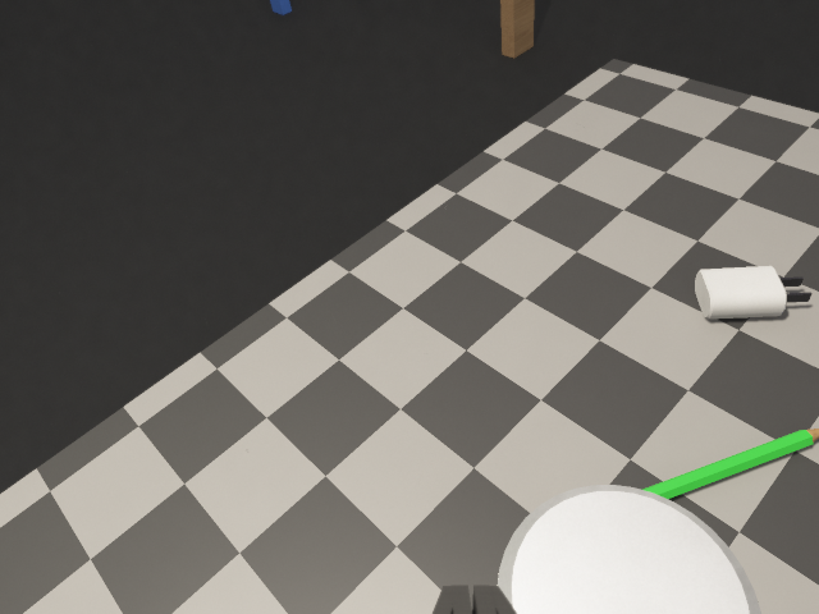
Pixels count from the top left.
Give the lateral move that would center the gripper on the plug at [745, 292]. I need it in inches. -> Right: 7.2 in.
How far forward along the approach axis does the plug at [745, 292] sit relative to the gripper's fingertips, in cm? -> Roughly 26.4 cm.
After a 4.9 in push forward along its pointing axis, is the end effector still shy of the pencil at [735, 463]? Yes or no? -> Yes.
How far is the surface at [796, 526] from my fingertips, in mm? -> Roughly 257 mm.
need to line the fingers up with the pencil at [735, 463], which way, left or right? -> Right.
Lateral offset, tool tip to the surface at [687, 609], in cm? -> Right: 6.0 cm.
